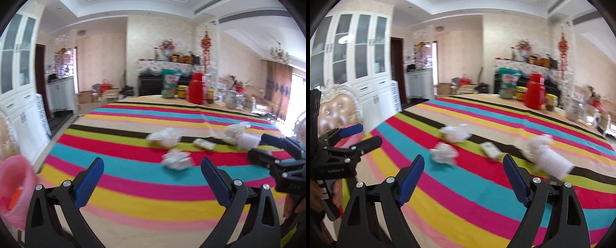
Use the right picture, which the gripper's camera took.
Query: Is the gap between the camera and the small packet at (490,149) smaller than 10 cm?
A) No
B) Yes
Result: A
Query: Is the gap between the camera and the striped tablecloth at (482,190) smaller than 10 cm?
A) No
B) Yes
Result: A
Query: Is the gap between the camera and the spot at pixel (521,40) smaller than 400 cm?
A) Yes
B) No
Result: A
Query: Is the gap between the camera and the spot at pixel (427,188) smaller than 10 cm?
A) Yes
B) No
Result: B
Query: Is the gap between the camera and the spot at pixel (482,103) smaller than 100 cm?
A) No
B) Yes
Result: B
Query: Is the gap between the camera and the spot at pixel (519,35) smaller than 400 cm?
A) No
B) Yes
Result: B
